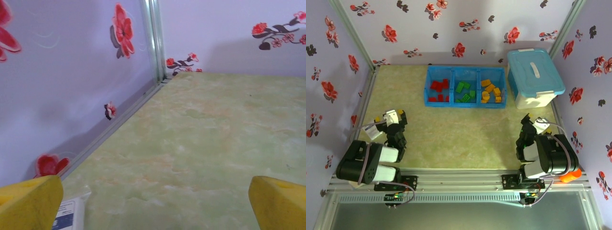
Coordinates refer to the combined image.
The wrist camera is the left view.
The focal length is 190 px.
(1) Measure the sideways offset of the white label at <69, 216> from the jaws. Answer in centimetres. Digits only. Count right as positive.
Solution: -9
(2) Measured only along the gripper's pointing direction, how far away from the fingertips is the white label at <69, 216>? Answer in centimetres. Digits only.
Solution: 5
